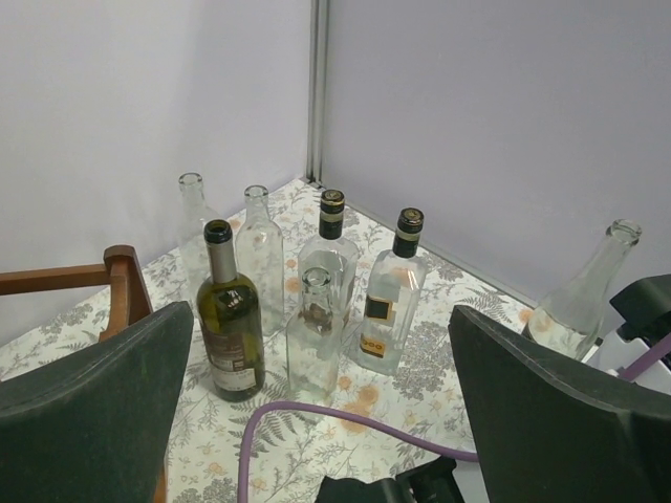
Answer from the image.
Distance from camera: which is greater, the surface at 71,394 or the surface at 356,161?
I think the surface at 356,161.
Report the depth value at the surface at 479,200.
Maybe 845 millimetres.
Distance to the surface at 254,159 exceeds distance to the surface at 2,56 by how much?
I'd say 416 millimetres.
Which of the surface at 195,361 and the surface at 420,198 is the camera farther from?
The surface at 420,198 lies farther out.
